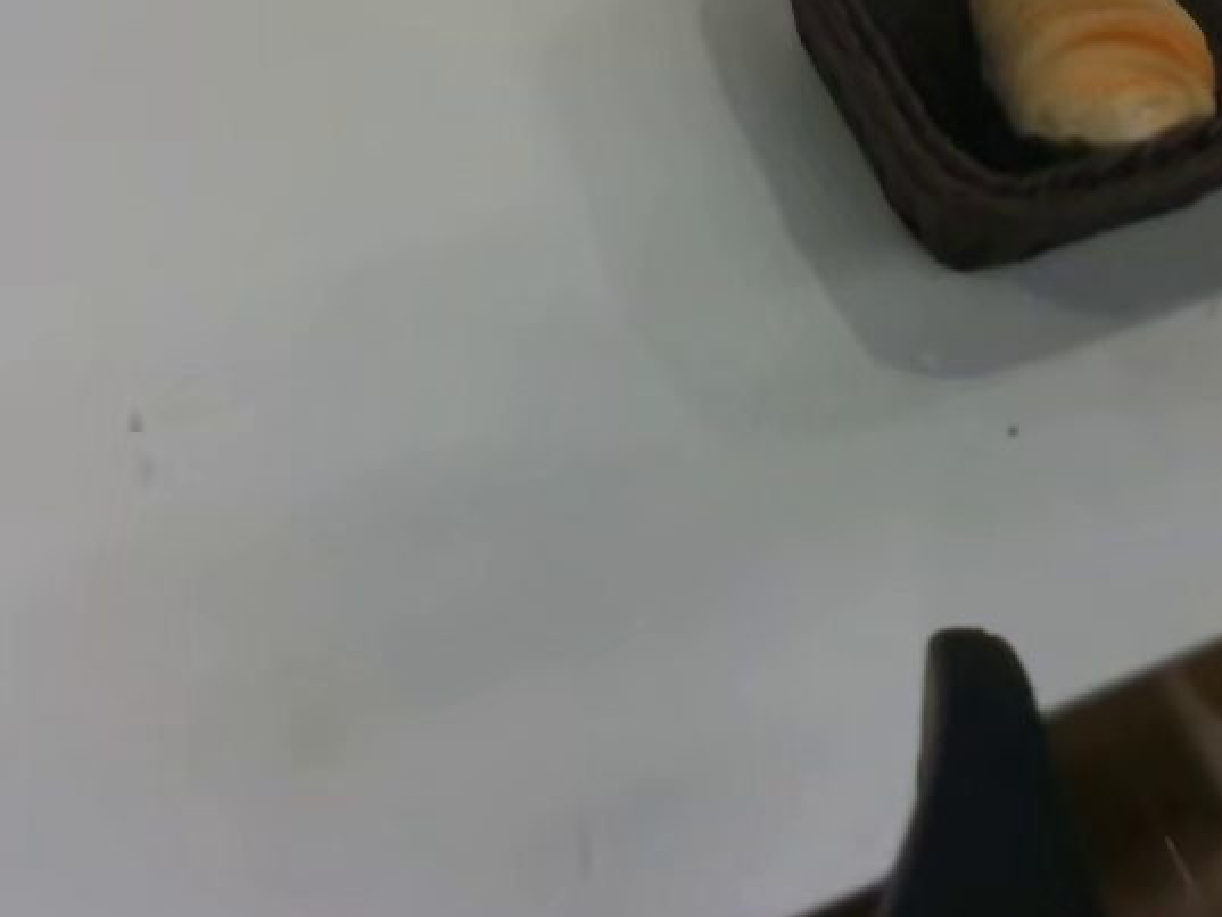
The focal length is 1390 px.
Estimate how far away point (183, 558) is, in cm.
45.9
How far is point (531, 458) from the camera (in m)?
0.47
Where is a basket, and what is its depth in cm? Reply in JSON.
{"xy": [913, 149], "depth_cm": 41.2}
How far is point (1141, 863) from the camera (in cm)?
123.8
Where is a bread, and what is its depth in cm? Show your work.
Location: (1088, 37)
Endpoints: (982, 57), (1186, 11)
Span in pixels = sqrt((1186 - 982)**2 + (57 - 11)**2) = 209 px
True span ~ 6.9 cm
Depth = focal length * true span / span in pixels = 1390 * 6.9 / 209 = 45.9 cm
